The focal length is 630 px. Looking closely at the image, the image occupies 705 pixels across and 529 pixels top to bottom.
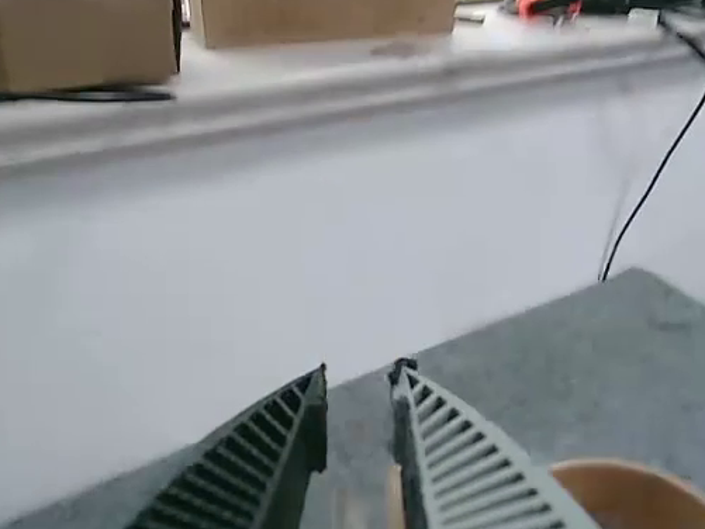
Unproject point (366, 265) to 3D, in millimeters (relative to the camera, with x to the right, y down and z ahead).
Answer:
(11, 1, 495)

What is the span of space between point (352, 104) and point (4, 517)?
352mm

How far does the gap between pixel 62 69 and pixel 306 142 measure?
0.156 meters

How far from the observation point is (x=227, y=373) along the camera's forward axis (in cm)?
46.6

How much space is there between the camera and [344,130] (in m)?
0.431

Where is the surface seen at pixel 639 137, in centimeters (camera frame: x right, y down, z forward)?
(27.0, -12.0, 60.6)

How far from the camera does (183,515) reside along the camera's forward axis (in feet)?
0.297

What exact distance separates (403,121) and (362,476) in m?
0.254

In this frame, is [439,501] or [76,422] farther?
[76,422]

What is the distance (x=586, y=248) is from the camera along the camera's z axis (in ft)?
2.098

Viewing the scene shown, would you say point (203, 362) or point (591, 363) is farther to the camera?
point (591, 363)

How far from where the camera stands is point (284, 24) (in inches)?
16.34

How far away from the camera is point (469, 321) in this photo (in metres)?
0.593

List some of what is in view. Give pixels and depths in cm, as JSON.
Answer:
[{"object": "stacked cups", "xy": [660, 525], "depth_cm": 21.1}]

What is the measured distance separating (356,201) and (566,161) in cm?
21.8

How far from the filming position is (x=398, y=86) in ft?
1.353

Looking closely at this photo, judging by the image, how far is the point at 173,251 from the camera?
1.315ft
